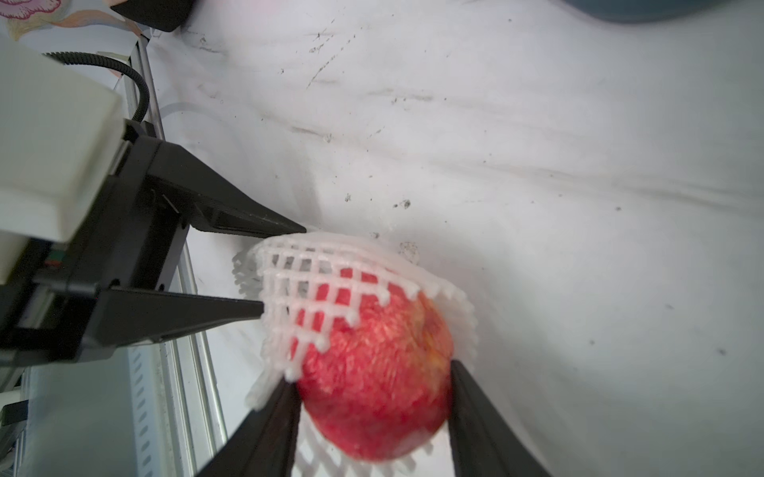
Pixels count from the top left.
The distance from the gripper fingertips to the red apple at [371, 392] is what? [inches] The red apple at [371, 392] is 0.9 inches away.
